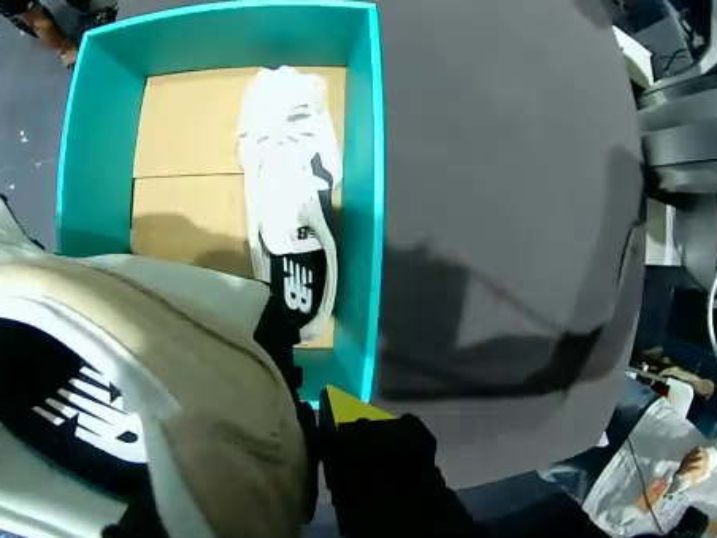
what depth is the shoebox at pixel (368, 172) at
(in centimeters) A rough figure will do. 28 cm.
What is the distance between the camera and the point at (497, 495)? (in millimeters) 1376 mm.
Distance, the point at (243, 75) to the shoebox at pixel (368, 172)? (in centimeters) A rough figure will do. 23 cm.
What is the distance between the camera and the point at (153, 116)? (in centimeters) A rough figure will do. 34 cm.
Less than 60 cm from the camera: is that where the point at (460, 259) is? Yes.
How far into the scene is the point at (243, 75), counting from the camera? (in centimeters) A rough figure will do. 35 cm.
